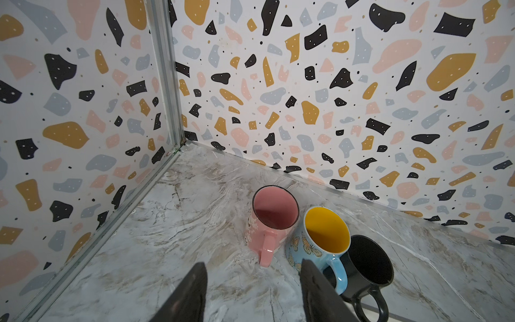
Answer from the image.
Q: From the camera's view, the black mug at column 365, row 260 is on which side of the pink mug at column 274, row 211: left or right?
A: Right.
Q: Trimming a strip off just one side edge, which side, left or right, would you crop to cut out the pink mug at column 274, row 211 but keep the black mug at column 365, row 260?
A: Left.
